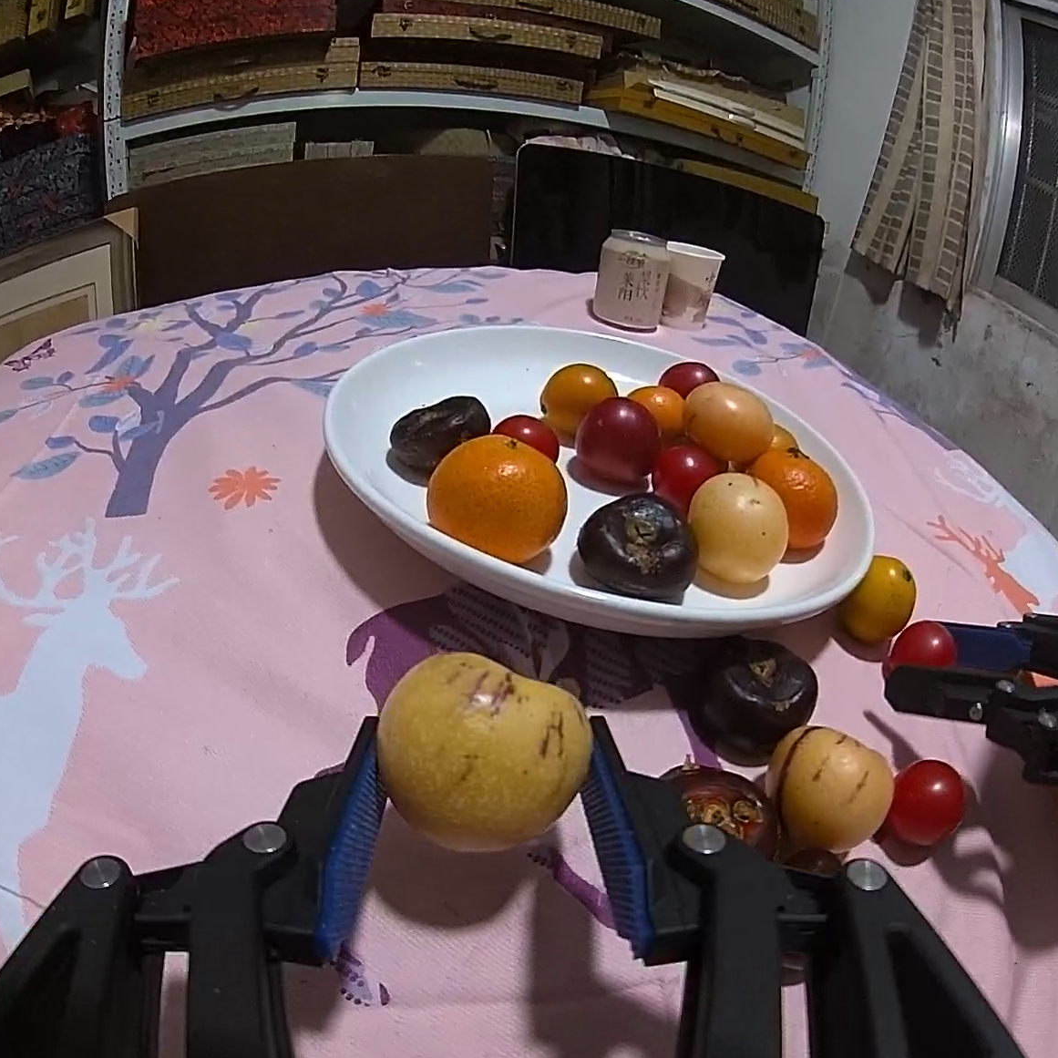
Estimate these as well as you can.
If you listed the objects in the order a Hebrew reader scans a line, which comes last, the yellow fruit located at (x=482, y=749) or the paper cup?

the yellow fruit

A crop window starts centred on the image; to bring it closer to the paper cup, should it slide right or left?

right

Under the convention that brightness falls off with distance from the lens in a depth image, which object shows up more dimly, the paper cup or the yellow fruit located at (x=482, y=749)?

the paper cup

